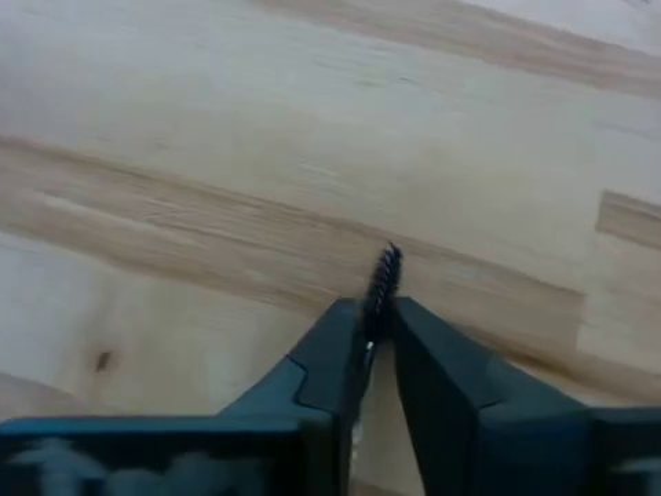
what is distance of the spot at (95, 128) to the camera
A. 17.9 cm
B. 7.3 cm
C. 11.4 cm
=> C
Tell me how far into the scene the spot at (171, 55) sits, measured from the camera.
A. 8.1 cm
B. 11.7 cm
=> B
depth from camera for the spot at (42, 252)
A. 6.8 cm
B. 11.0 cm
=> B
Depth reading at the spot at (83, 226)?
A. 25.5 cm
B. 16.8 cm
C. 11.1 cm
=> C
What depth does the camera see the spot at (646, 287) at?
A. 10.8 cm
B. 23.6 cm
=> A
